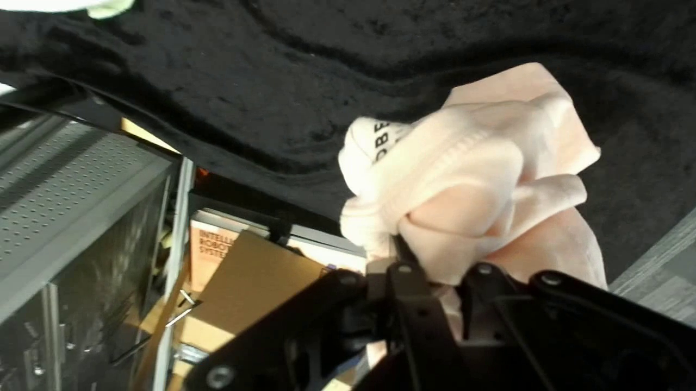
- dist the spot at pixel [43, 154] to the spot at pixel [153, 149] (cm)? Reply in plain English.
- The spot at pixel [43, 154] and the spot at pixel [153, 149] are 37.3cm apart.
- What depth does the camera see the spot at pixel [338, 368] at (cm)? Reply in plain English.
- The z-distance from the camera to the spot at pixel [338, 368] is 11.7cm.
- Say which is nearer to the lens: the spot at pixel [153, 149] or the spot at pixel [194, 254]. Reply in plain English.
- Of the spot at pixel [153, 149] and the spot at pixel [194, 254], the lower depth value goes to the spot at pixel [194, 254].
